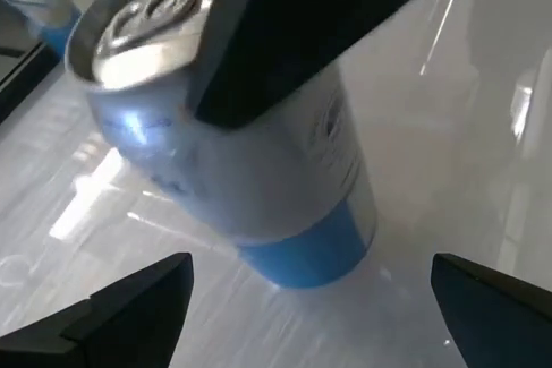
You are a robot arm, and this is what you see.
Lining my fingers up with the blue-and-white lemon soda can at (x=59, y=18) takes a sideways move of 17.6 cm left.
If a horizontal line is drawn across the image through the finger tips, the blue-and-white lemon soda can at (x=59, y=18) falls above it.
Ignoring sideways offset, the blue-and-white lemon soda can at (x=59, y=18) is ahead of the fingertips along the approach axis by 20.0 cm.
